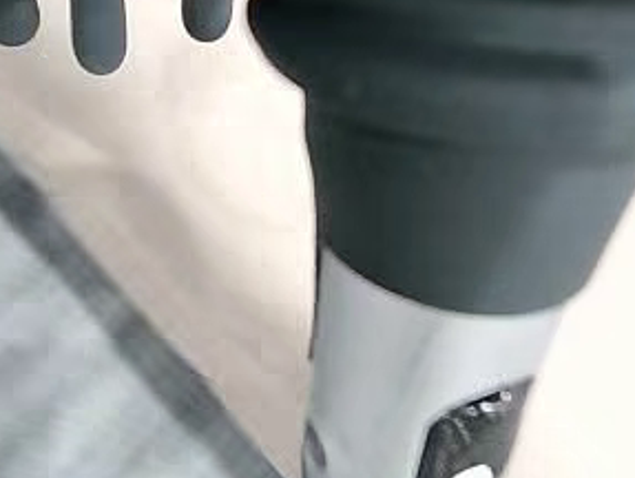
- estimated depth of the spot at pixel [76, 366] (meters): 0.617
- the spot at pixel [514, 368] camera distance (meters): 0.073
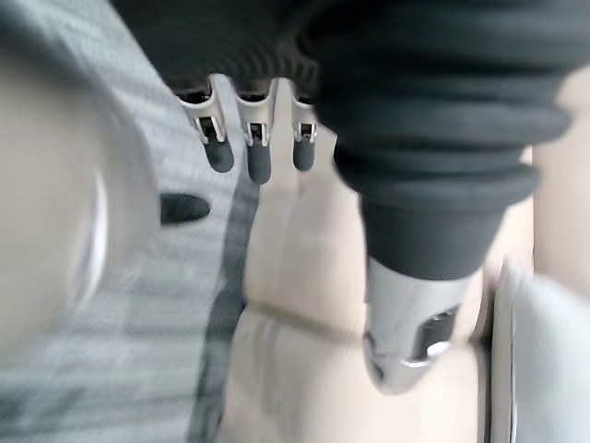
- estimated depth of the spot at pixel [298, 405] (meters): 0.390
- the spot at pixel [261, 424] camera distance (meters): 0.444
